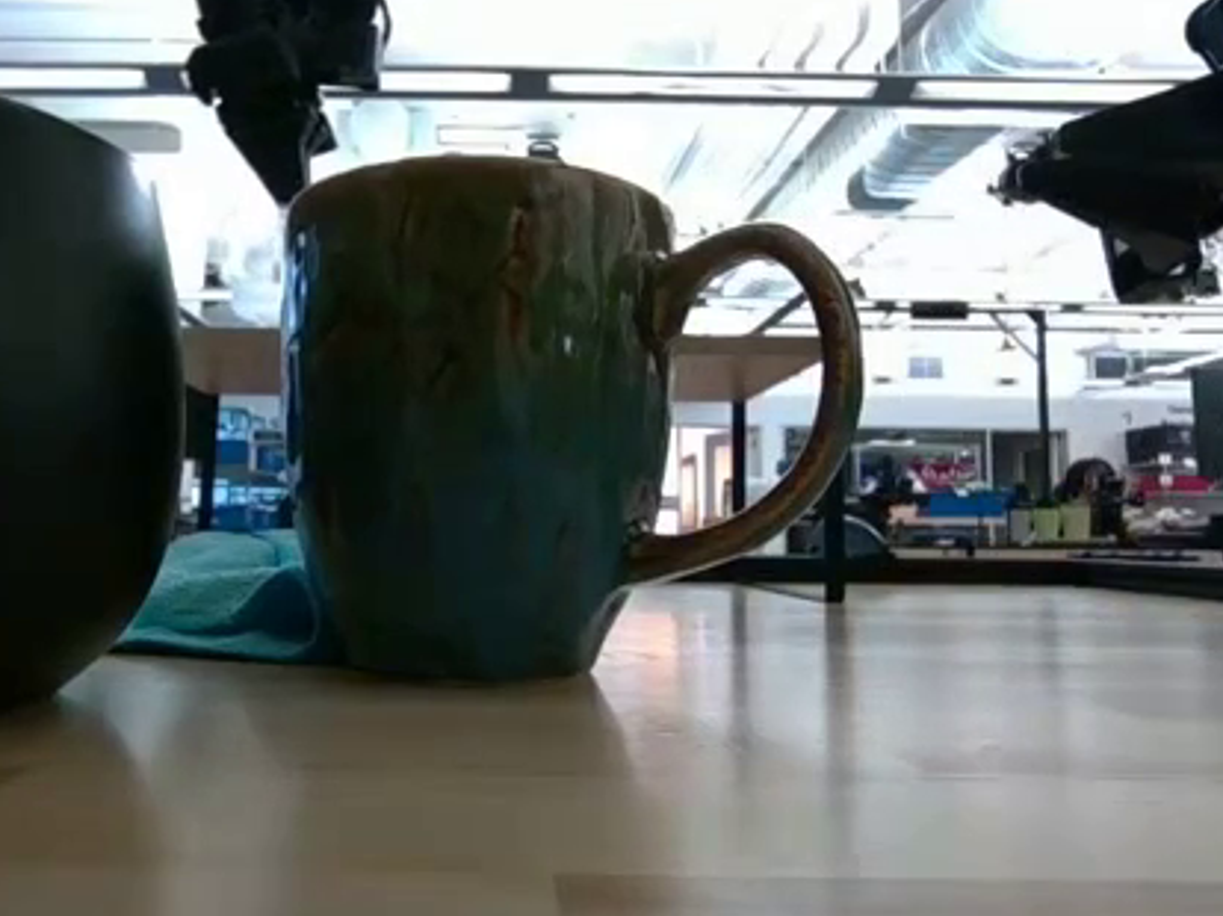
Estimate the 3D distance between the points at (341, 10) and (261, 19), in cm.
9.4
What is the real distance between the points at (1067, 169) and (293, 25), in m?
0.463
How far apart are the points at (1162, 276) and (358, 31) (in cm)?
47.6
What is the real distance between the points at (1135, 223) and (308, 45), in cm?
47.7
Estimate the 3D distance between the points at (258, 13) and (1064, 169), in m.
0.479
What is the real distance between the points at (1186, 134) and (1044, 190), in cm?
5.1
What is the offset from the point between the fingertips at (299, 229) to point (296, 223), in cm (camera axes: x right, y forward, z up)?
-0.1, -0.5, 0.3
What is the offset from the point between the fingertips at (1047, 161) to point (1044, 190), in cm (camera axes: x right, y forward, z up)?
0.6, 1.1, -0.9
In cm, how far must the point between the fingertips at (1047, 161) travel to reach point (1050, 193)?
1.7
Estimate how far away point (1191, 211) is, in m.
0.403
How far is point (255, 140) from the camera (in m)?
0.639
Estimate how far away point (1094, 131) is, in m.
0.366
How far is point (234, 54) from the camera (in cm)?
56.2
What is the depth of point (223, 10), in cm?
62.6
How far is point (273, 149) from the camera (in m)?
0.643
